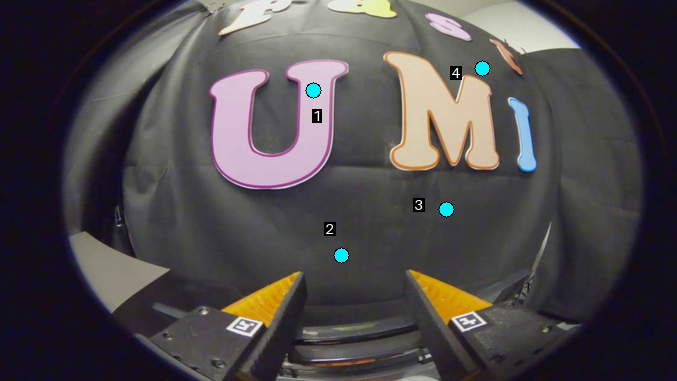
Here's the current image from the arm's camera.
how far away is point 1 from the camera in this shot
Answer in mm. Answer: ~370 mm
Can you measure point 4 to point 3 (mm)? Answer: ~564 mm
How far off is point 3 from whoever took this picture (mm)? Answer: ~429 mm
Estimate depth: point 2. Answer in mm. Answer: ~414 mm
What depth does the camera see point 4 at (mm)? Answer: ~396 mm
